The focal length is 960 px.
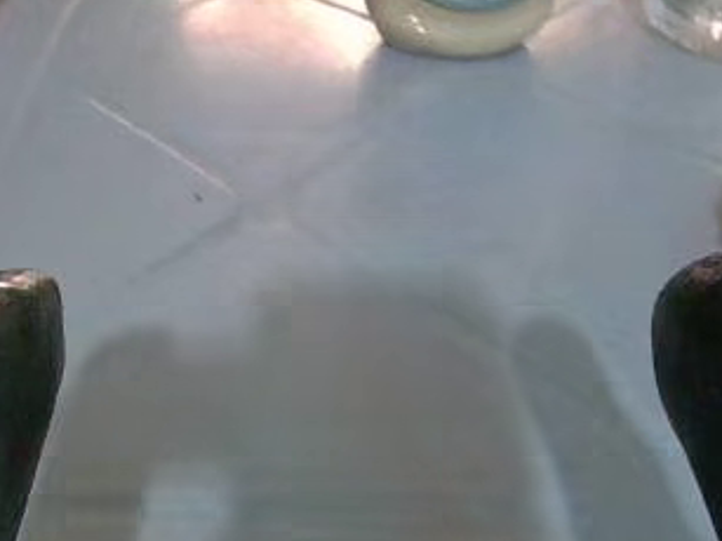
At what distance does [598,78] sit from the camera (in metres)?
0.305

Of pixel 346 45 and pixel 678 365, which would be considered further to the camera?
pixel 346 45

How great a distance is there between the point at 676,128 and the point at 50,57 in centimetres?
19.3

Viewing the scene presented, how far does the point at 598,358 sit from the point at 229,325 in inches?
2.90

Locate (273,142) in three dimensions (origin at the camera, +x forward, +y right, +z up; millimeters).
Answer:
(261, -24, 35)

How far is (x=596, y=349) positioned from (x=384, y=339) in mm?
42

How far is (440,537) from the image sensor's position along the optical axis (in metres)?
0.155

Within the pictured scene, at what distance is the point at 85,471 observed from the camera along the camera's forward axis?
16.0 centimetres

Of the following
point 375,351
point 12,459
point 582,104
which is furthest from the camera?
point 582,104

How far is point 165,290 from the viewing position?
20.3 cm

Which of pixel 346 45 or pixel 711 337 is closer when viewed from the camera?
pixel 711 337

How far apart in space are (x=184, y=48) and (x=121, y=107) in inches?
1.78

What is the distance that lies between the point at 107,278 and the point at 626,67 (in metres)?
0.190

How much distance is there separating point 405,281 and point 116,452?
7.6cm

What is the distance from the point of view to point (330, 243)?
0.221 m

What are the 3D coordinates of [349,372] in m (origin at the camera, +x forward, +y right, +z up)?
(0.186, -0.002, -0.020)

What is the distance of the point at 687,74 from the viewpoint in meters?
0.314

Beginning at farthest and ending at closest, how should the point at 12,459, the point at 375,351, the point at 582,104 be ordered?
the point at 582,104 → the point at 375,351 → the point at 12,459

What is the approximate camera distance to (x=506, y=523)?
15.8 cm

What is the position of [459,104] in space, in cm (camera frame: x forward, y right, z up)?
(28.5, 2.9, 4.9)

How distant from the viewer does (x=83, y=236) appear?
0.719 feet

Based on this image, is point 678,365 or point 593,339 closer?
point 678,365

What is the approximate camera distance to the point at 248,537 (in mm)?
152
